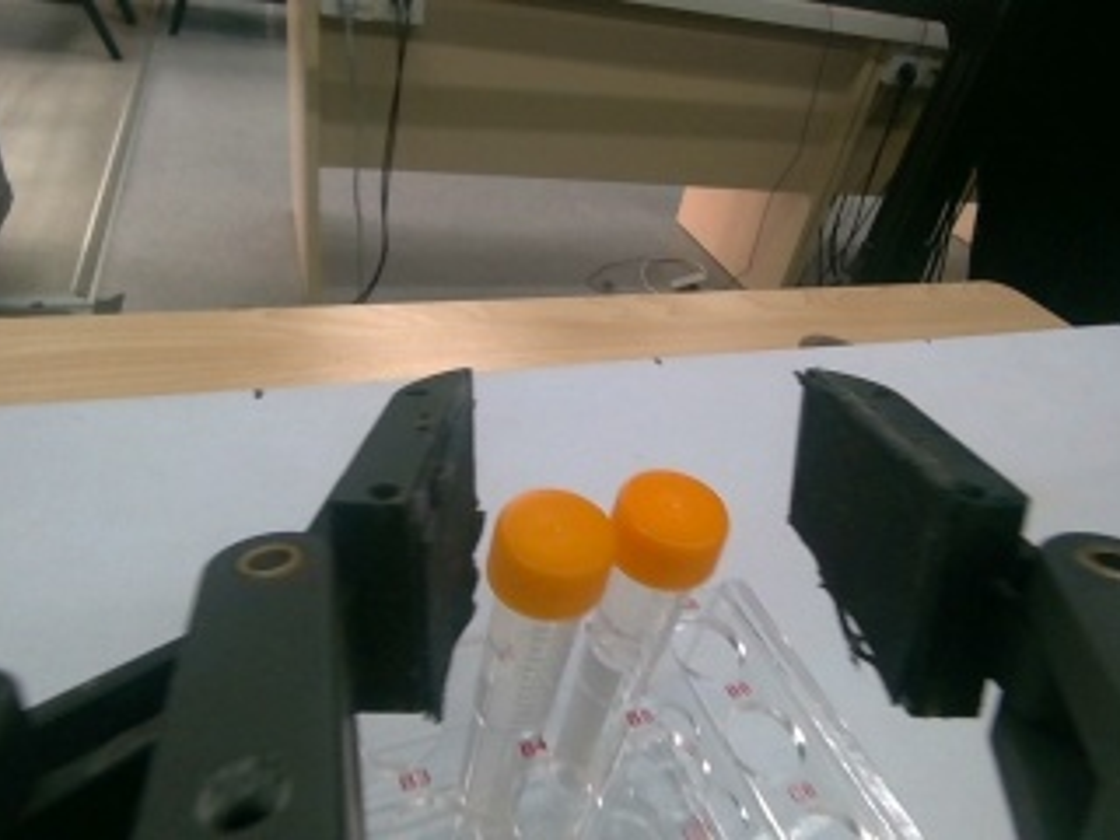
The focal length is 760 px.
| depth at the orange cap at <551, 551> | 12.2 cm |
